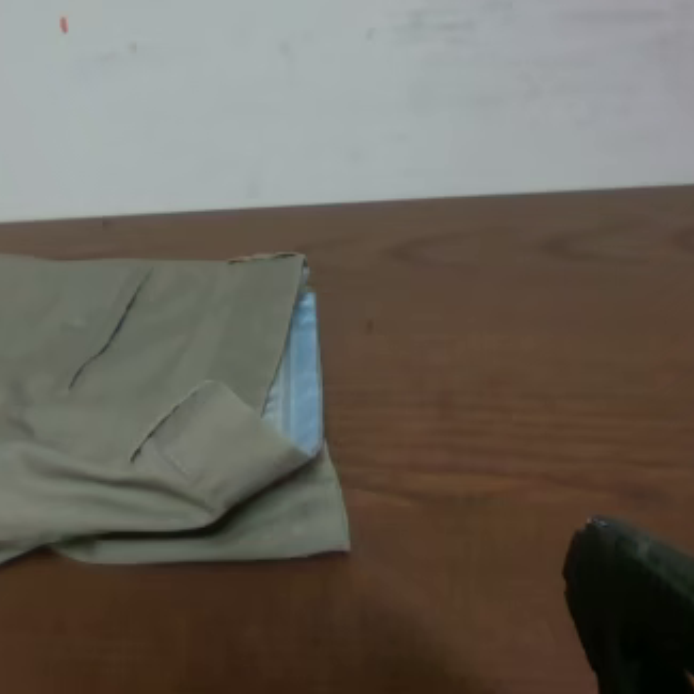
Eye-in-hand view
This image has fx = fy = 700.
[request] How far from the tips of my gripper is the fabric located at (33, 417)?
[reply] 27.7 cm
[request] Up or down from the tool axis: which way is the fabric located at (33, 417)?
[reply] down
